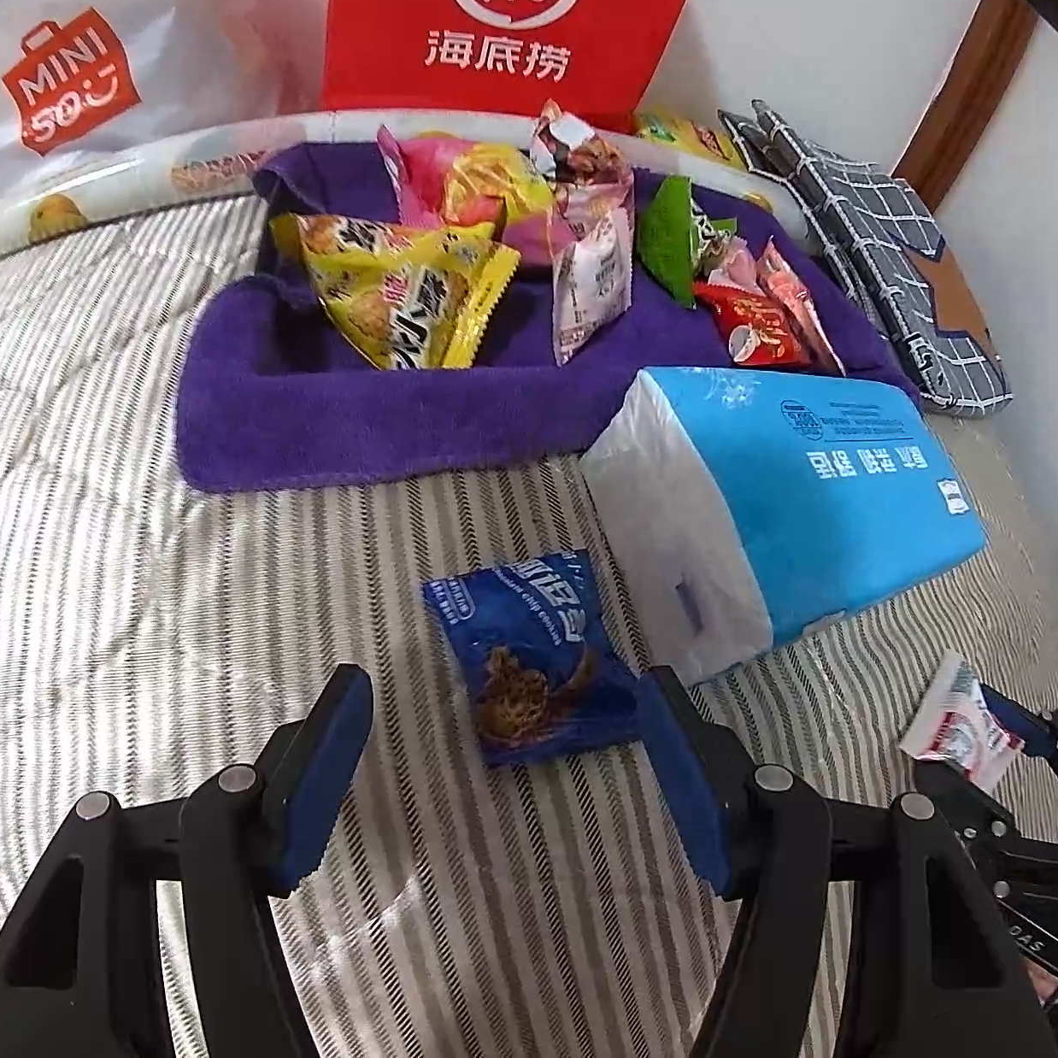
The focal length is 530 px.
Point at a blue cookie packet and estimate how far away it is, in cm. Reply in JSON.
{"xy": [538, 664], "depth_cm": 13.8}
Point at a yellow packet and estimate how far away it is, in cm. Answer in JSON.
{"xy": [401, 287], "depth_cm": 15.4}
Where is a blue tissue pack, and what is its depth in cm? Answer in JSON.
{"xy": [802, 511], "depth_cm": 12.5}
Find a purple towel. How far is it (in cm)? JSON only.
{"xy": [342, 408], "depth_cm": 14.3}
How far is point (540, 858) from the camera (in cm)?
12.5
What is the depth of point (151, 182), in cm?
20.2
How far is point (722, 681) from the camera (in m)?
0.16
